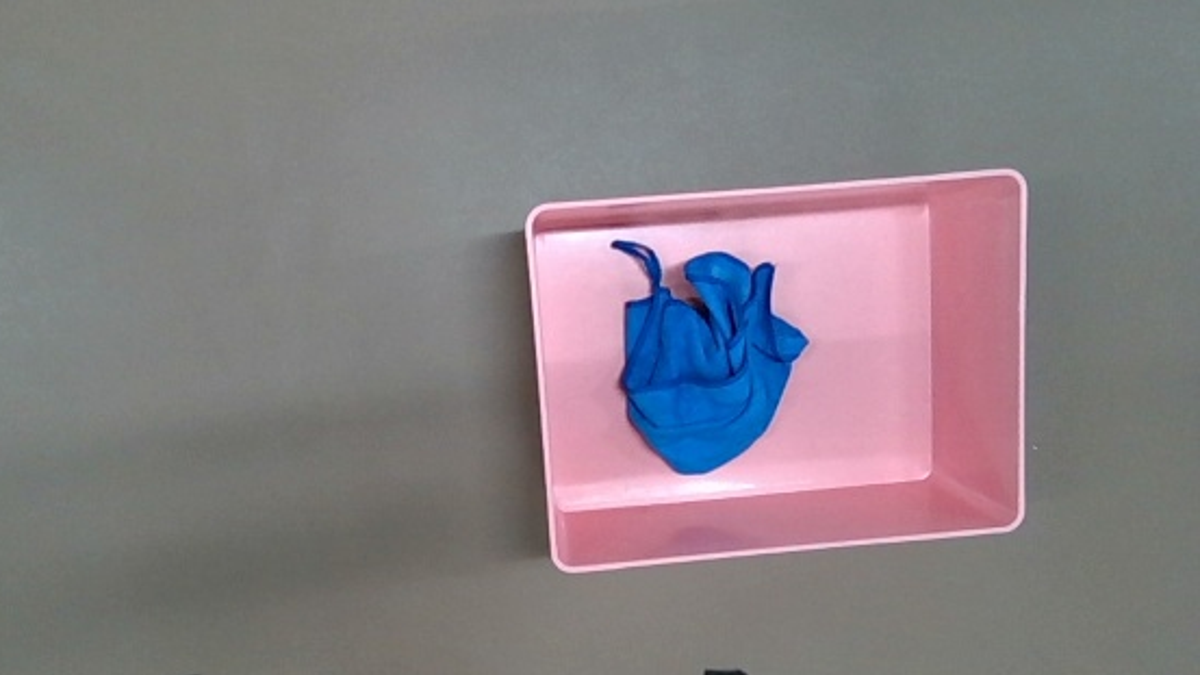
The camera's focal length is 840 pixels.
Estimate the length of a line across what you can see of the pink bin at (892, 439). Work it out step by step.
Physical size ≈ 33.0 cm
Edge pixels: (540, 389), (1023, 353)
Size in the image = √((1023 - 540)² + (389 - 353)²) = 484 px
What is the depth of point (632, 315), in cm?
63.1
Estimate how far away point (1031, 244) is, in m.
0.633
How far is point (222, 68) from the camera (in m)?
0.597
